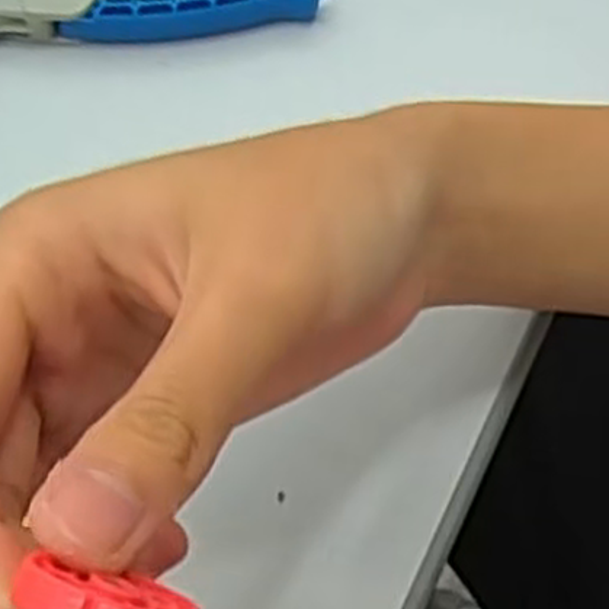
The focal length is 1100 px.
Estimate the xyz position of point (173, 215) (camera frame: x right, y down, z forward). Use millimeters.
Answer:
(-25, -17, 206)

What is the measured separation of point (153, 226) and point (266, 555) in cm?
11.6

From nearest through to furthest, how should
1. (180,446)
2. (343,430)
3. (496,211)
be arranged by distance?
(180,446) → (496,211) → (343,430)

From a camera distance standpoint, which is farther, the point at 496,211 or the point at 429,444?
the point at 429,444

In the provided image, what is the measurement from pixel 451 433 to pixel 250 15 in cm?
15.7

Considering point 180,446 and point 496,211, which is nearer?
point 180,446

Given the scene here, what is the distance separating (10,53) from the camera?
362 mm

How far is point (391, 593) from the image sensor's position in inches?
11.20

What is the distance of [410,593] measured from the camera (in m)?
0.285

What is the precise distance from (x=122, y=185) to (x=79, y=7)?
174 mm

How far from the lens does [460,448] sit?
0.989ft

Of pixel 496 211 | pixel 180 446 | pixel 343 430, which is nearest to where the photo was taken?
pixel 180 446

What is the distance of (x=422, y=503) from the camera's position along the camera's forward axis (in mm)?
294

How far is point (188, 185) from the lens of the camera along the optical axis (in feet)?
0.690

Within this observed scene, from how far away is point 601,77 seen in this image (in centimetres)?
55.1

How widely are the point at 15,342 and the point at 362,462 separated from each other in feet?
0.424

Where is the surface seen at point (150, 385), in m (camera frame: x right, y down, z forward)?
(-0.026, 0.014, 0.186)

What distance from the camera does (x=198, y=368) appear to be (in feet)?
0.610

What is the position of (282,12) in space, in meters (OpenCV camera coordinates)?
(-0.007, -0.099, 0.369)

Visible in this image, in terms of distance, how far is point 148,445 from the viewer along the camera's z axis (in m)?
0.181

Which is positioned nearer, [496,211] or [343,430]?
[496,211]

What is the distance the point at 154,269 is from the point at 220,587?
11.2 centimetres

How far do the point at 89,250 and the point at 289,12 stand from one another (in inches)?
7.63
